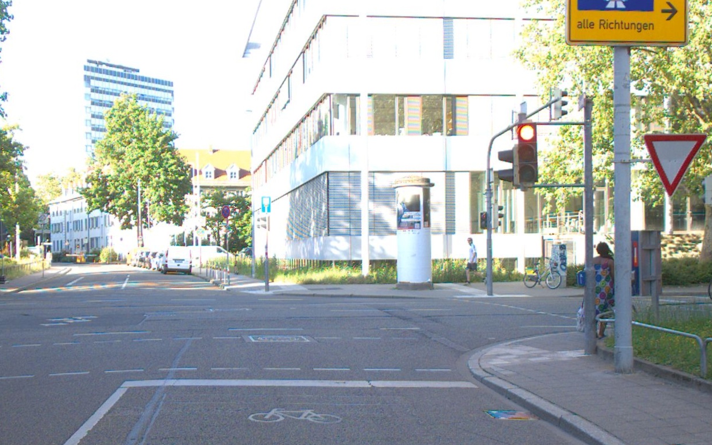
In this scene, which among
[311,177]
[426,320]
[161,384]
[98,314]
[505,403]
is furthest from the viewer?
[311,177]

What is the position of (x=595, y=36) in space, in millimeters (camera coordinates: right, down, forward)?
(2848, -2105, 11396)

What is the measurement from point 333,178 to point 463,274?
9.54 metres

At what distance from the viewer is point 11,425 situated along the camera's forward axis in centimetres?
857

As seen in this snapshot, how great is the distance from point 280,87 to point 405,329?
51060mm

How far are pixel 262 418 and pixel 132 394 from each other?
217 cm

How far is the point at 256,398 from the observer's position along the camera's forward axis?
9.92m

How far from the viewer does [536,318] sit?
20.9 m

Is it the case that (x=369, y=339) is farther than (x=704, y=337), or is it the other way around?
(x=369, y=339)

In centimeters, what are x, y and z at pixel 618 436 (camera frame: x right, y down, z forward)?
(223, 174, 807)

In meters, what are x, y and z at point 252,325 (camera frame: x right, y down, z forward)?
(-2.13, 2.00, 19.03)

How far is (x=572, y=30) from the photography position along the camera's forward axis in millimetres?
11074

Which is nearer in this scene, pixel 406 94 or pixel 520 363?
pixel 520 363

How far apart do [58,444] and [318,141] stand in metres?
43.6

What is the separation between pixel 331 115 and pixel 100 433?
39.9 metres

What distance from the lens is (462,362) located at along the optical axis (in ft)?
44.5

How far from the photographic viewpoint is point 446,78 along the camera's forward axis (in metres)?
48.3

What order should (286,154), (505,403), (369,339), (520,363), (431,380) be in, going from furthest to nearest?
(286,154), (369,339), (520,363), (431,380), (505,403)

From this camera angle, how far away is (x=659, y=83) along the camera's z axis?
38689 millimetres

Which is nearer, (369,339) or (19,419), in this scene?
(19,419)

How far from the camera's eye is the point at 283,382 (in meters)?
11.2

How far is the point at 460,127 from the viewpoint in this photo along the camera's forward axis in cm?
4863

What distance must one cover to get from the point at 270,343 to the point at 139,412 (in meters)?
6.62
